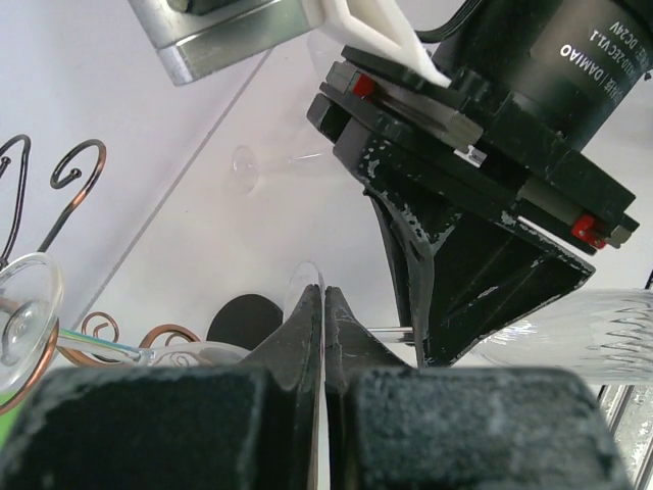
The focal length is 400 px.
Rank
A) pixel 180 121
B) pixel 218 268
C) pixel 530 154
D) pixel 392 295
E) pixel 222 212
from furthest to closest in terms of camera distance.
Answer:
pixel 180 121
pixel 222 212
pixel 218 268
pixel 392 295
pixel 530 154

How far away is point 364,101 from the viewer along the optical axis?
0.11m

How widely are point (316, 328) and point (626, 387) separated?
381mm

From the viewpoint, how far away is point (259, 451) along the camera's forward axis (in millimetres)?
36

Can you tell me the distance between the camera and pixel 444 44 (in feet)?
0.39

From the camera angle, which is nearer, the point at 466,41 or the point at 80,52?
the point at 466,41

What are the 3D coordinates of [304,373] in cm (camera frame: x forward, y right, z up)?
(7.2, -0.5, -2.3)

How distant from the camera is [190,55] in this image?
3.36 inches

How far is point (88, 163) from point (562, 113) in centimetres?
71.6

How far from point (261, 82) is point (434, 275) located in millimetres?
736

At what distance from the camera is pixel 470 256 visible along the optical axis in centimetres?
13.9

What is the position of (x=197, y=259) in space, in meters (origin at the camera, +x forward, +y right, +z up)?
(0.641, -0.213, -0.023)

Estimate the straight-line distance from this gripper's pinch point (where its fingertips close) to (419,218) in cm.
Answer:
5.1

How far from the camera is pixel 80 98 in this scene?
0.60m

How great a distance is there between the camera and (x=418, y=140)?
99 millimetres

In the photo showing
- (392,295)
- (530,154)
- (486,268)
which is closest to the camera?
(530,154)

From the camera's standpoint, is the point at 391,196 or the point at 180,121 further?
the point at 180,121

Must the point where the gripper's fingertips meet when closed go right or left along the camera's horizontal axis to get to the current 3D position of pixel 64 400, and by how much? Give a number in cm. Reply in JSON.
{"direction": "left", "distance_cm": 2.0}

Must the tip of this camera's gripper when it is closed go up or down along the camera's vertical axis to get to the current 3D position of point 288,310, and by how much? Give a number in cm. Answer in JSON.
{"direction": "down", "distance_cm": 6.6}

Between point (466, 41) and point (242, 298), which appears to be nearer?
point (466, 41)

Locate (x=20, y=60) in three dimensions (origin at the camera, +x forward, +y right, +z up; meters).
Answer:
(0.534, -0.419, 0.251)

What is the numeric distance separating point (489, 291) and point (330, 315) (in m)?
0.07

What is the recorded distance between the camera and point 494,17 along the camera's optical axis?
107mm

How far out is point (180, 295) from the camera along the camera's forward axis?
62.3 centimetres

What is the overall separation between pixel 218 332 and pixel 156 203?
0.34 m

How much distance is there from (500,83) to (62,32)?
672 millimetres

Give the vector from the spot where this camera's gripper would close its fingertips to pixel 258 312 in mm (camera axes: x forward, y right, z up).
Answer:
(379, -92, -71)
